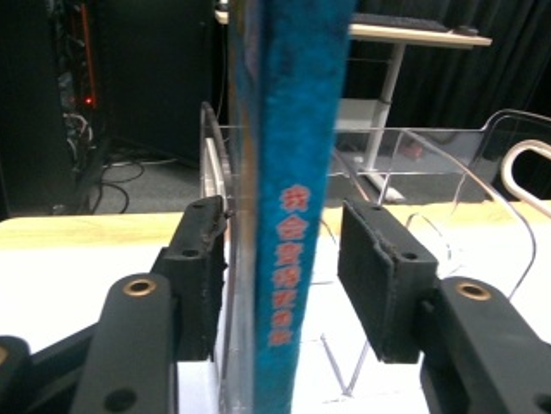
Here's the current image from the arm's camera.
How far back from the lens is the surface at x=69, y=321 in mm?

About 273 millimeters

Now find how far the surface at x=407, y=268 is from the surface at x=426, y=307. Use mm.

About 9 millimeters

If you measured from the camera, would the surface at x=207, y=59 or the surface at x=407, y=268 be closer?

The surface at x=407, y=268

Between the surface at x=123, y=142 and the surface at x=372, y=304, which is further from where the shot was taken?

The surface at x=123, y=142

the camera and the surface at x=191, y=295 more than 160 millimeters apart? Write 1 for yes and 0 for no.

0

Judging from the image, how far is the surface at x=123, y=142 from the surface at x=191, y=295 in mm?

About 1719 millimeters

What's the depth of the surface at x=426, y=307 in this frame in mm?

About 76 millimeters

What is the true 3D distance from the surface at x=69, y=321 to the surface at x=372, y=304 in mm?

About 268 millimeters

